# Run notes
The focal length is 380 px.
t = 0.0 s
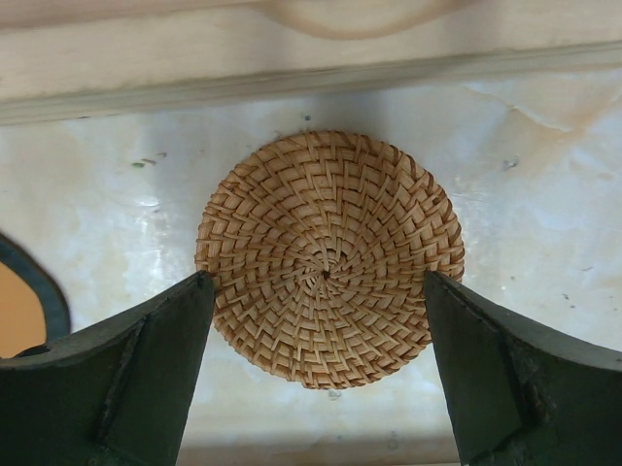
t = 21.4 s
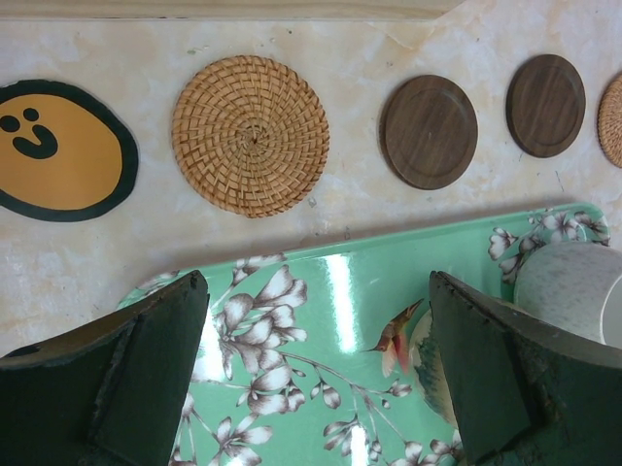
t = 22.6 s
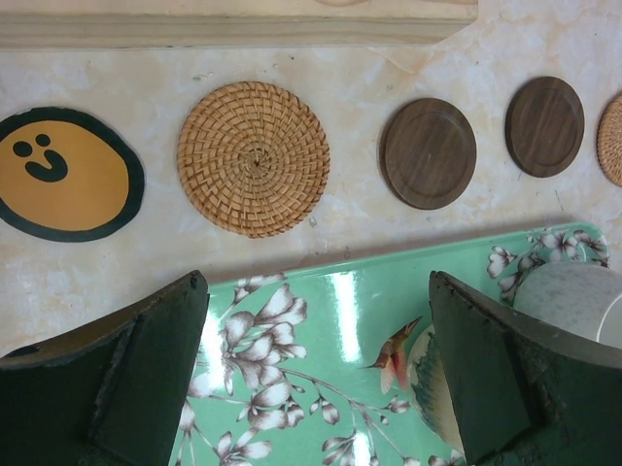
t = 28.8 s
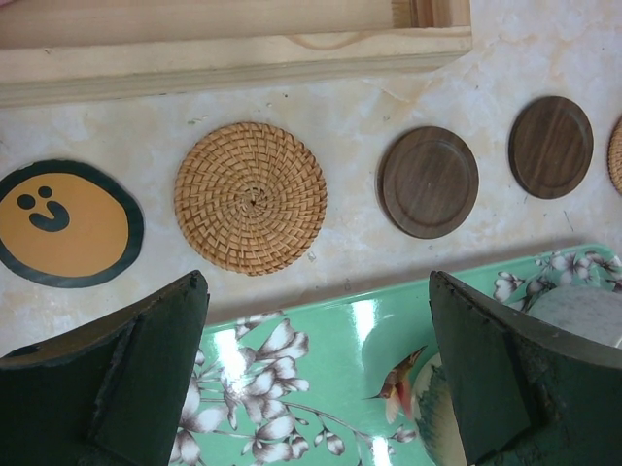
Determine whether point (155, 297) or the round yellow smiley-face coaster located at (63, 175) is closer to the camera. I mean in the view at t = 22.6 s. It's point (155, 297).
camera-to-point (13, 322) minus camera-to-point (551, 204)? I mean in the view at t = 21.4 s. Approximately -13.2 cm.
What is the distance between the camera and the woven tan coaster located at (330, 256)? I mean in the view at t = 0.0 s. 15.0 cm or so.
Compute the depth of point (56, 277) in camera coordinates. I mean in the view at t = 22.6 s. It's about 24.1 cm away.
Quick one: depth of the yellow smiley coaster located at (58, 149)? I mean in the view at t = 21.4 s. It's about 22.4 cm away.
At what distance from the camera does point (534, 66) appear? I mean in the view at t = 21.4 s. I'd say 32.8 cm.
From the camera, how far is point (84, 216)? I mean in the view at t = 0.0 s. 15.5 cm or so.
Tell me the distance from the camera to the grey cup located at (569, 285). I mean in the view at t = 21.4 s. Its depth is about 28.9 cm.
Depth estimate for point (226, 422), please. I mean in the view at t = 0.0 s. 17.7 cm, roughly.
